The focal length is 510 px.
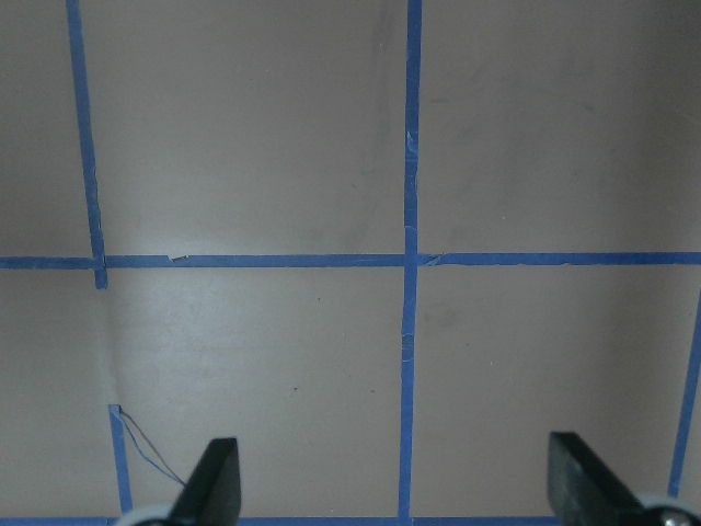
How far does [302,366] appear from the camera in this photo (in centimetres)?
42.1

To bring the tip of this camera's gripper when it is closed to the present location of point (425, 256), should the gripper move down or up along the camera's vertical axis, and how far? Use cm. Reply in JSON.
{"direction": "up", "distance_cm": 6.2}

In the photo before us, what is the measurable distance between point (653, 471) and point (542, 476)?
0.319 feet

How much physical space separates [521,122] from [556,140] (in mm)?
30

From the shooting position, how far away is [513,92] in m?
0.374

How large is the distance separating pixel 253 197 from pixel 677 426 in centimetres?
40.3

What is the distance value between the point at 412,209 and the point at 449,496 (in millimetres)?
256

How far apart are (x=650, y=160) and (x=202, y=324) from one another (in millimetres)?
371

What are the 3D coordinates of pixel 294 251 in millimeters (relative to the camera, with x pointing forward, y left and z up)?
(399, 46, 9)

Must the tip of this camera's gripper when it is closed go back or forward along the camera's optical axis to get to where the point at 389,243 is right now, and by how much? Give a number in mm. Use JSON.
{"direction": "forward", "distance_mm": 238}

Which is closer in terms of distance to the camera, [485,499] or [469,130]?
[469,130]

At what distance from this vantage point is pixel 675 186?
389 mm

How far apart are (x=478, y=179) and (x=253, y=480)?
317mm

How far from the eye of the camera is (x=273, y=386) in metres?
0.425

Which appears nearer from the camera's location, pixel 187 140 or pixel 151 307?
pixel 187 140

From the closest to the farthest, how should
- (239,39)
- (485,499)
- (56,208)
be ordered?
(239,39) → (56,208) → (485,499)

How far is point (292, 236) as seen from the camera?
39.7 centimetres

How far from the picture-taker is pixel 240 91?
37.4cm

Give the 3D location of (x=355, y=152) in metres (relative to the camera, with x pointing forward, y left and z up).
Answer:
(0.383, -0.002, 0.083)

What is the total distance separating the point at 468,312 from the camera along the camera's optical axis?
1.347ft

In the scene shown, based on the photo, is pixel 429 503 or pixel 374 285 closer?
pixel 374 285

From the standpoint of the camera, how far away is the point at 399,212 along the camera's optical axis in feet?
1.289

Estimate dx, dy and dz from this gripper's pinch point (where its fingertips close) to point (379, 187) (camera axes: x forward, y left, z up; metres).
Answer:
(0.229, -0.009, 0.115)

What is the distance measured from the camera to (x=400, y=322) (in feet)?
1.353

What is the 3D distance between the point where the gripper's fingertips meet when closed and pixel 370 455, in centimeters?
29.9

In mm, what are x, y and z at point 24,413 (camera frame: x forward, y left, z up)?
(431, 279, -128)

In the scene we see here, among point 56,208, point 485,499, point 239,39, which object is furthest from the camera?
point 485,499
